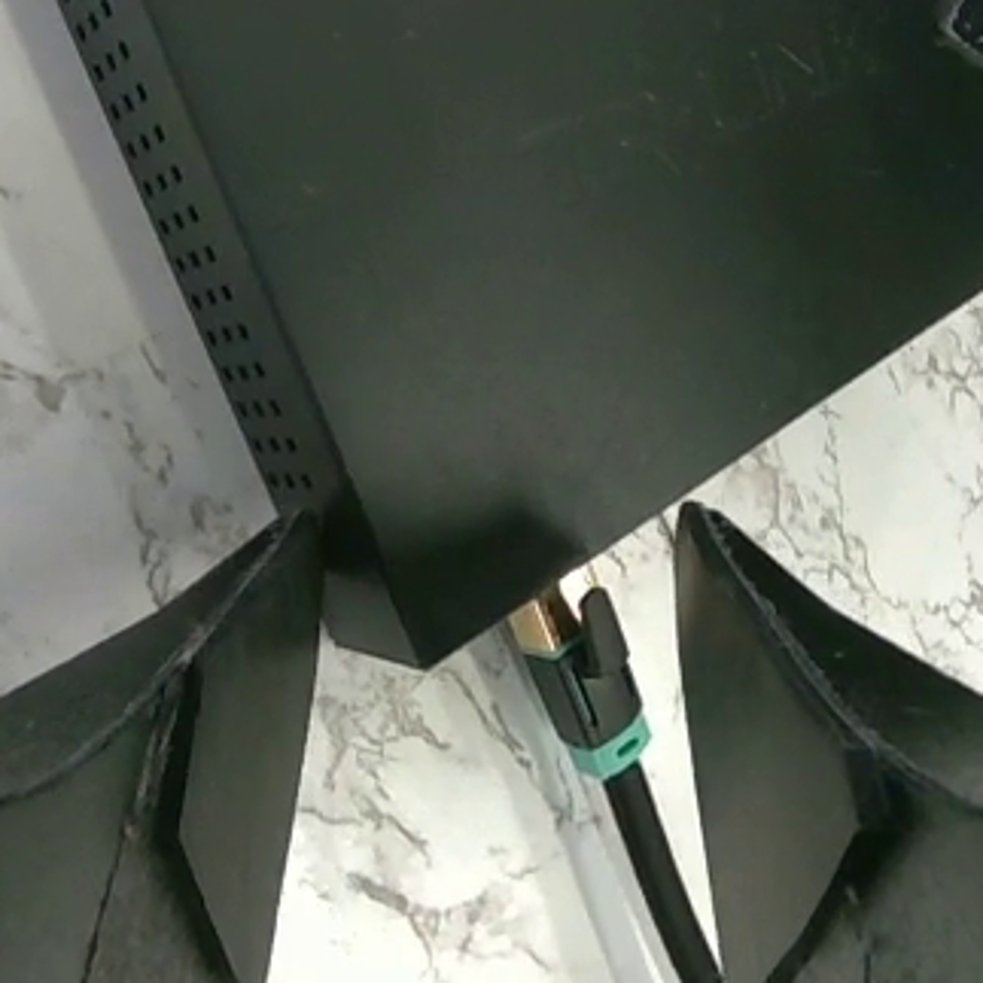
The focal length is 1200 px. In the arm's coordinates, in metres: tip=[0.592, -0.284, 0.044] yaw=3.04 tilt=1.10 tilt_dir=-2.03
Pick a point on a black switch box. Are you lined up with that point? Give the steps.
Black switch box: at (558, 141)
Where the gripper would land if it went straight down: (491, 537)
Error right in the picture ≈ 0.009 m
Error up in the picture ≈ 0.051 m
Picture right, in the arm's axes = (cos(yaw), sin(yaw)) = (cos(3.04), sin(3.04)) = (-0.995, 0.101)
Picture up, in the arm's axes = (-sin(yaw), cos(yaw)) = (-0.101, -0.995)
Move = error right × picture right + error up × picture up = 0.009 × (-0.995, 0.101) + 0.051 × (-0.101, -0.995) = (-0.014, -0.050) m
Goal = tip + move = (0.592, -0.284) + (-0.014, -0.050) = (0.578, -0.334) m
Distance to move = √((-0.014)² + (-0.050)²) = 0.052 m
Lined up (within 0.02 m)? 0.052 ≥ 0.02, so no
